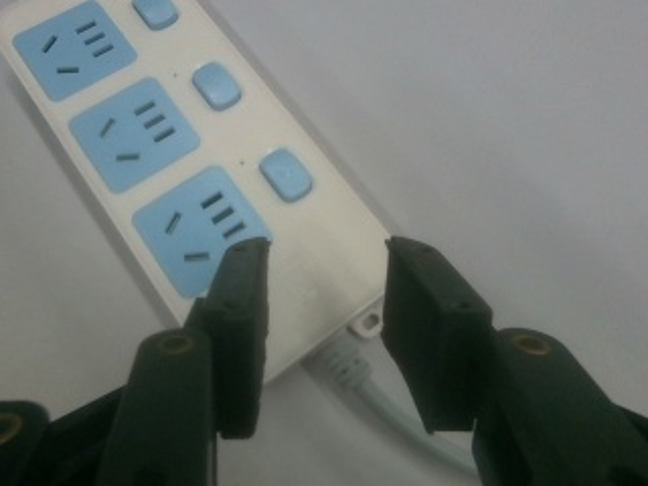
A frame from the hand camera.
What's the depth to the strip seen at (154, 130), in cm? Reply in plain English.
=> From where the picture was taken, the strip seen at (154, 130) is about 14.5 cm away.
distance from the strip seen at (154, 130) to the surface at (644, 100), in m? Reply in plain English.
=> Measured point to point, the strip seen at (154, 130) and the surface at (644, 100) are 0.219 m apart.
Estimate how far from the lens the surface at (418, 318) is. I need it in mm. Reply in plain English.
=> Looking through the camera, the surface at (418, 318) is about 84 mm away.
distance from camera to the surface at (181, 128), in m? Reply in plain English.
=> The z-distance from the camera to the surface at (181, 128) is 0.147 m.
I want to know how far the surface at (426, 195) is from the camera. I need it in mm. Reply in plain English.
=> The camera sees the surface at (426, 195) at a depth of 186 mm.
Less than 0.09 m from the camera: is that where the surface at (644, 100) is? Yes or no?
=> no
